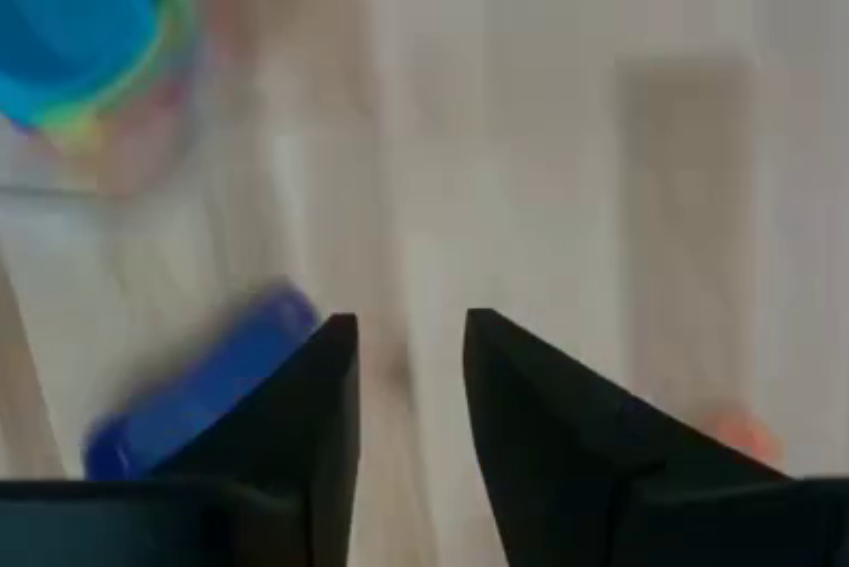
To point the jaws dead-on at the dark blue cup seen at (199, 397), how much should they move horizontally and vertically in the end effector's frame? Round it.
The gripper should go 7 cm left and 12 cm down.
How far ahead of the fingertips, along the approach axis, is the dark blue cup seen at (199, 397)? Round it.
Estimated 16 cm.
